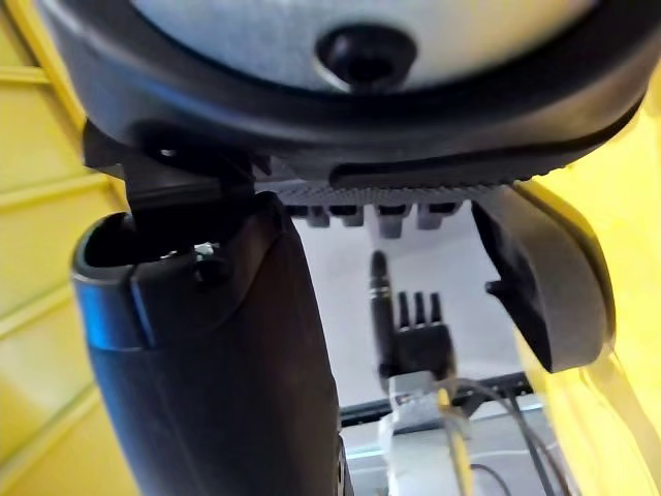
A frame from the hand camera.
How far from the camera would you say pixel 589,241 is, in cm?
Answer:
Around 19.1cm.
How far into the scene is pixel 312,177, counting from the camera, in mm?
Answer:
Around 67mm.
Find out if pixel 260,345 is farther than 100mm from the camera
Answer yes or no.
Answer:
No.
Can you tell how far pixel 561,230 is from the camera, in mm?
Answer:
Around 200mm.
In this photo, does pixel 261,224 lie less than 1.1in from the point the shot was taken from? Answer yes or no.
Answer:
No.
